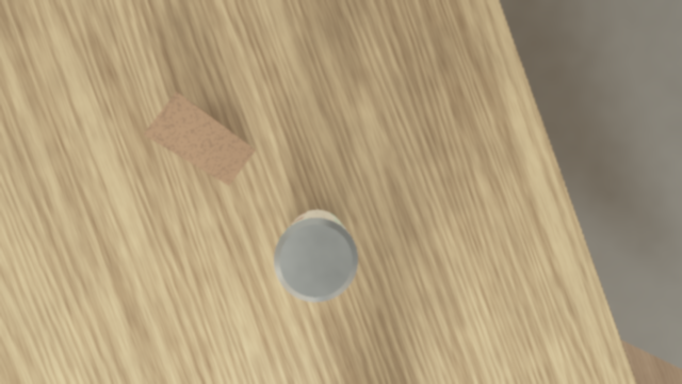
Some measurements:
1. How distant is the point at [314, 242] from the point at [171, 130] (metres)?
0.160
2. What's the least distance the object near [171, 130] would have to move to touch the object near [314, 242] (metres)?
0.068
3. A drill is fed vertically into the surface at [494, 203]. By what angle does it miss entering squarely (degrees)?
0
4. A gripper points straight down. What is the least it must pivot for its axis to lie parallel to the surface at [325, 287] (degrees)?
90
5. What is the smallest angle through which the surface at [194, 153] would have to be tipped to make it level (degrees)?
47
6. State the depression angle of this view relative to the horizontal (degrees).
87
